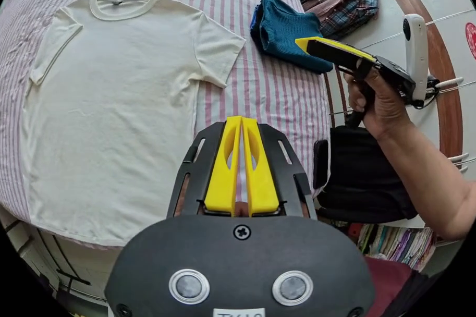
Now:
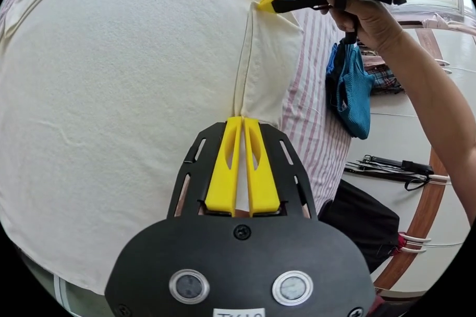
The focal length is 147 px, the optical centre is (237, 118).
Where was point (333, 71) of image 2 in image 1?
[255, 25]
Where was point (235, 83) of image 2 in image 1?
[159, 61]
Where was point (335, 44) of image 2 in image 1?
[257, 6]
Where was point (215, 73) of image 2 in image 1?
[146, 61]
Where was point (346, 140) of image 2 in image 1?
[311, 77]
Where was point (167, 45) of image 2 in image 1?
[120, 59]
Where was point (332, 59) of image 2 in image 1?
[254, 18]
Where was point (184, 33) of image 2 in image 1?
[126, 50]
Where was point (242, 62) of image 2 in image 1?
[160, 50]
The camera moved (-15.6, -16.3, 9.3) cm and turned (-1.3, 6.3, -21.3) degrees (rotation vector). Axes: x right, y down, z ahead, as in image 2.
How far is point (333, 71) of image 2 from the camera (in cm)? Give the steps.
Same point in image 1: (255, 25)
Lens distortion: too large to triangulate
Depth ≈ 36.9 cm
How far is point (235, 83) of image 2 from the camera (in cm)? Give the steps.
Same point in image 1: (159, 61)
Lens distortion: too large to triangulate
Depth ≈ 19.9 cm
